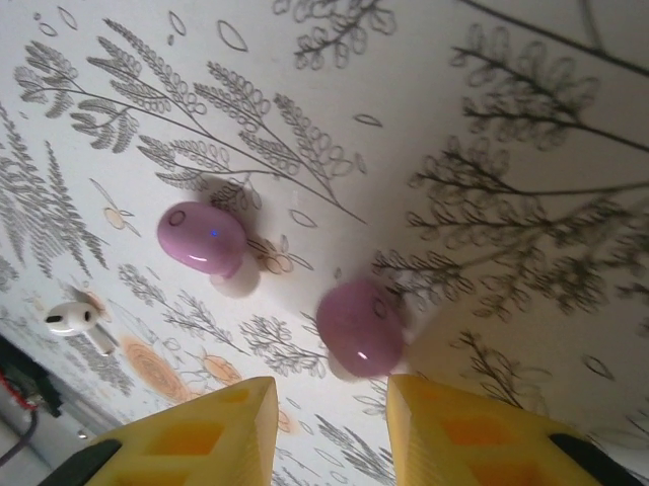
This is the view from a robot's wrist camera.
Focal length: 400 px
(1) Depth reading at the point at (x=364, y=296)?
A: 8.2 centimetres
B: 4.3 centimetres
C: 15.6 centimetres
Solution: A
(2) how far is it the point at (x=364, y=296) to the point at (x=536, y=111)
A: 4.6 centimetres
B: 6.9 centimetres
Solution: A
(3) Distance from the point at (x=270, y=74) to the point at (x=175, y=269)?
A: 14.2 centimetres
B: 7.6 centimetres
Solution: B
